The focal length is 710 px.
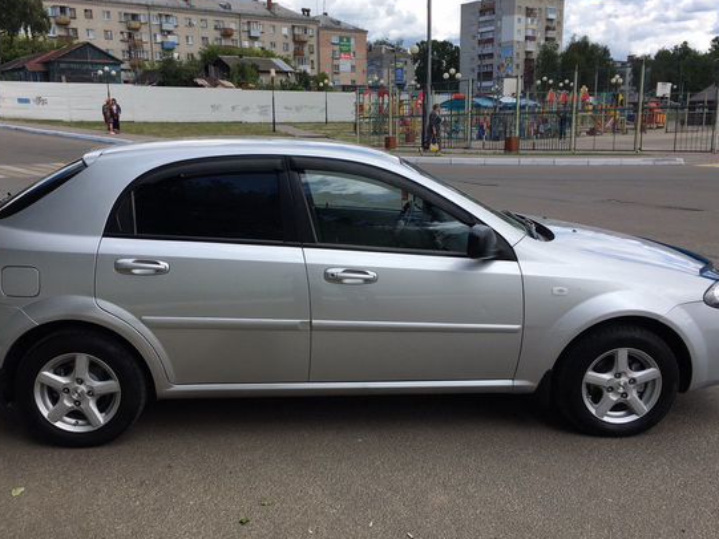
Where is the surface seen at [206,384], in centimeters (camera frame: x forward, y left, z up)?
(366, 79, -59)

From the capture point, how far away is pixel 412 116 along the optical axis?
33.4m

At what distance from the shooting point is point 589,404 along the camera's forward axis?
375 centimetres

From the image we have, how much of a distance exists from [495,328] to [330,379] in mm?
883

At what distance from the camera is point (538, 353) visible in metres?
3.67

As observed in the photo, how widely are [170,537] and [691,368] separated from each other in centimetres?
272

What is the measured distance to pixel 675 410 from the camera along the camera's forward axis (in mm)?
4170

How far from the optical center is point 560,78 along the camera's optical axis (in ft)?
146

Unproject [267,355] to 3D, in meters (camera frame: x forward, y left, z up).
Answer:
(3.60, 0.47, -0.43)

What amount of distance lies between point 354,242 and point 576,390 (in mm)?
1389

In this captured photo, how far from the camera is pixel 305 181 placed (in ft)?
12.1

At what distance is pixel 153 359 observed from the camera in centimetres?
357

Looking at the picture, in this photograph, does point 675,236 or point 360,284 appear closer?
point 360,284

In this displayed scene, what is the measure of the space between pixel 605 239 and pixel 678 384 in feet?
3.00

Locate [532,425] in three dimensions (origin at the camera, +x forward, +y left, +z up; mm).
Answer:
(3944, -957, -865)

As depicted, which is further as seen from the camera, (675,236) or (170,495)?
(675,236)

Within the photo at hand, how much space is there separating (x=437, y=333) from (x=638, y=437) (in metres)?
1.24

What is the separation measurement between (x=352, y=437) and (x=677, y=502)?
159cm

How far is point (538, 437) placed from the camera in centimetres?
379

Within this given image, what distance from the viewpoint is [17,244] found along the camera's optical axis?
3.53 meters
